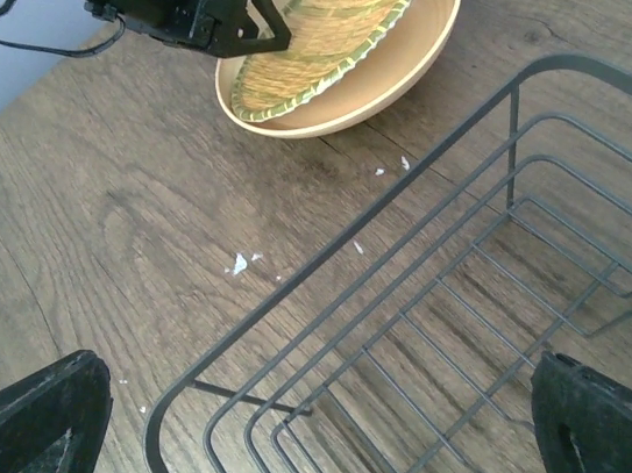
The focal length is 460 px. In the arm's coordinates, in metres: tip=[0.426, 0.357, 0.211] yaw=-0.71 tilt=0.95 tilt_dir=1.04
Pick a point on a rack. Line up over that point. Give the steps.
Rack: at (588, 250)
Going straight down, the gripper lands at: (399, 429)
Error right in the picture ≈ 0.120 m
Error up in the picture ≈ 0.097 m
Picture right, in the arm's axes = (cos(yaw), sin(yaw)) = (cos(-0.71), sin(-0.71)) = (0.758, -0.652)
Picture up, in the arm's axes = (-sin(yaw), cos(yaw)) = (0.652, 0.758)
Move = error right × picture right + error up × picture up = 0.120 × (0.758, -0.652) + 0.097 × (0.652, 0.758) = (0.154, -0.005) m
Target = tip + move = (0.426, 0.357) + (0.154, -0.005) = (0.580, 0.352) m
Length of the move = √(0.154² + (-0.005)²) = 0.154 m
Lined up already (within 0.02 m)? 0.154 ≥ 0.02, so no
